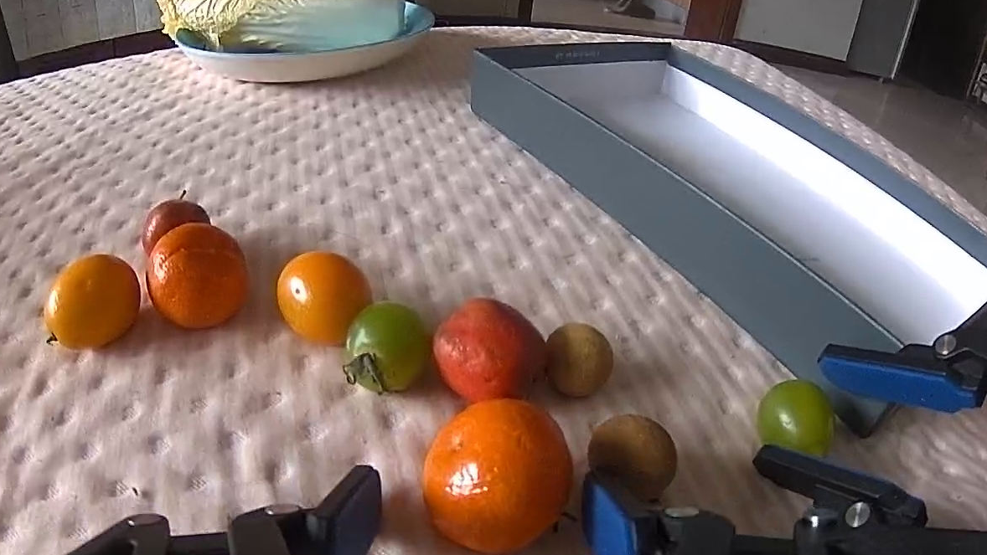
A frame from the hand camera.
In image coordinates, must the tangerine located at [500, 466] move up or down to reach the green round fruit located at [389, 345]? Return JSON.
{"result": "up"}
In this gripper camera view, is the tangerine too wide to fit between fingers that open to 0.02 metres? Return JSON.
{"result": true}
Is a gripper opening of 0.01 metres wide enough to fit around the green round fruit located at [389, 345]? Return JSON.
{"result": false}
